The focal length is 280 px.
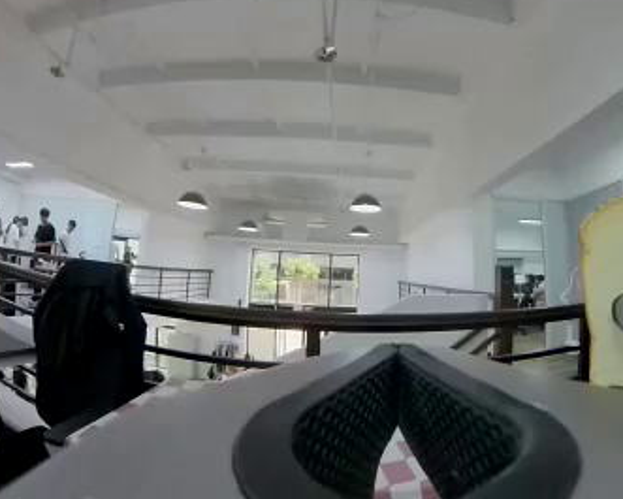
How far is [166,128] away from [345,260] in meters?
4.61

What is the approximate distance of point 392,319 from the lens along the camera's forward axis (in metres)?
1.14

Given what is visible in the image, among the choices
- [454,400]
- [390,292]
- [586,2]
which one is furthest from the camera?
[390,292]

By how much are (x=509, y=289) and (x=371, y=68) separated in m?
3.03

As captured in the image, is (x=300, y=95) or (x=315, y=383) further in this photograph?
(x=300, y=95)

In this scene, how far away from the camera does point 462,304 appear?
2.47 metres

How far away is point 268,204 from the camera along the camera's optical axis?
7088 mm

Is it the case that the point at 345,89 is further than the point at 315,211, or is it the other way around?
the point at 315,211

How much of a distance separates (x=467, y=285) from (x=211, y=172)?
17.677ft

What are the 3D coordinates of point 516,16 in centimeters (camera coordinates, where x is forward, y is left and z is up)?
(158.8, -173.0, 212.7)

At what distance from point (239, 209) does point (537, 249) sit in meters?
6.51

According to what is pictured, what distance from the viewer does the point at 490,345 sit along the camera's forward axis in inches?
92.60

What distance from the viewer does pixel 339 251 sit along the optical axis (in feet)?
22.08

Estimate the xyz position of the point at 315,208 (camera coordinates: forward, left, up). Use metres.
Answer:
(6.873, -0.072, 0.988)

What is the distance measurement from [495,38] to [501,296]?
272.8cm

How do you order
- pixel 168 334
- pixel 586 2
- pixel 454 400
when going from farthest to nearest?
pixel 168 334, pixel 586 2, pixel 454 400

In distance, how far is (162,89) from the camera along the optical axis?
380.5cm

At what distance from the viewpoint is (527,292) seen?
11.188 ft

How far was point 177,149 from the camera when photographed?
5506 mm

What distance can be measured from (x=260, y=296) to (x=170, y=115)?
4.39 meters

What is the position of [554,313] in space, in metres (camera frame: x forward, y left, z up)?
(1.029, -1.115, -0.352)

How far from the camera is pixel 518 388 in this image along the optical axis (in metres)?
0.06
